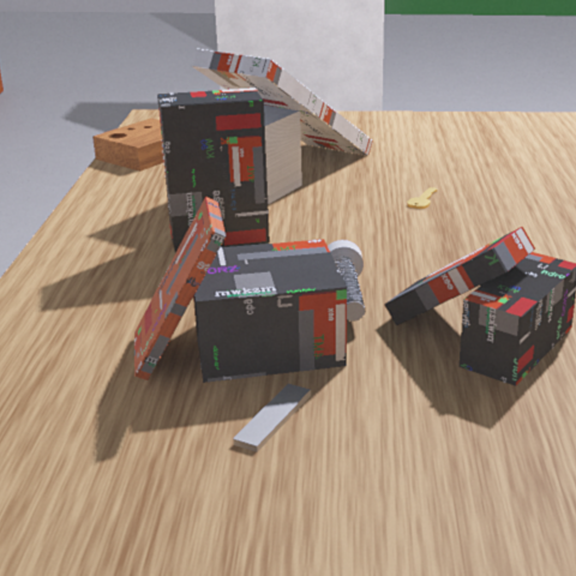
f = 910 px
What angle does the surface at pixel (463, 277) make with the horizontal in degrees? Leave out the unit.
90
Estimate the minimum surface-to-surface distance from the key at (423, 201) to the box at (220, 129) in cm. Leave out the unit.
14
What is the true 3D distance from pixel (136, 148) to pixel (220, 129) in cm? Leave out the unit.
23
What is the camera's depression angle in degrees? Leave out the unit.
27
